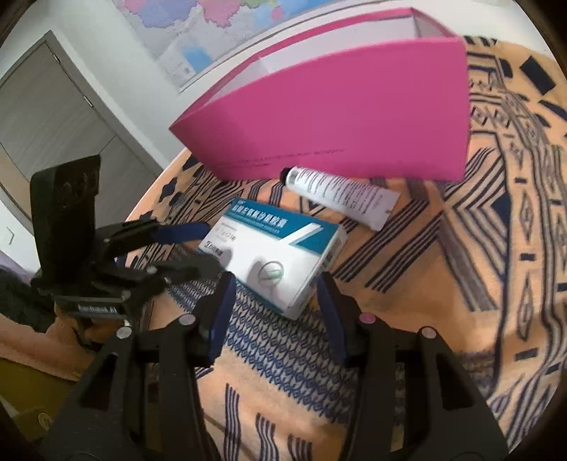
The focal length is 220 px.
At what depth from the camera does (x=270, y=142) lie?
0.601 feet

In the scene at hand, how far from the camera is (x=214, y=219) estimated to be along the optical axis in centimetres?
24.6

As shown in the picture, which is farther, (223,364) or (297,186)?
(297,186)

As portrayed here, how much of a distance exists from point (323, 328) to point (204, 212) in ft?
0.680

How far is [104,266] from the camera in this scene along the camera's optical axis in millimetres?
125

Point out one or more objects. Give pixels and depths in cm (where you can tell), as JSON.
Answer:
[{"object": "grey door", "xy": [53, 117]}, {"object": "white tube", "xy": [340, 195], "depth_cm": 15.3}, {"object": "big pink open box", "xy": [337, 117], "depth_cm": 13.1}]

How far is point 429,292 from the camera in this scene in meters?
0.095

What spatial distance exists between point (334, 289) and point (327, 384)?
5.7 centimetres

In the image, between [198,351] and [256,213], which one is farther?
[256,213]

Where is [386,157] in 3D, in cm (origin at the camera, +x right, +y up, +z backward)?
(8.2, 4.8, -14.1)

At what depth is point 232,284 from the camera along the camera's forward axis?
10.9 centimetres

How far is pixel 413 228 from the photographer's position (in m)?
0.122

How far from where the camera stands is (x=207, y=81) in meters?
0.547

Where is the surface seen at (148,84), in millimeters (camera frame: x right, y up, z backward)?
(-542, 593, -677)

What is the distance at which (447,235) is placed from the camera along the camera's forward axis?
106mm

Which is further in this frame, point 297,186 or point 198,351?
point 297,186

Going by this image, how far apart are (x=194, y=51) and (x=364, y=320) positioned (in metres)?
0.705

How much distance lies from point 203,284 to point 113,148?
4.569 feet
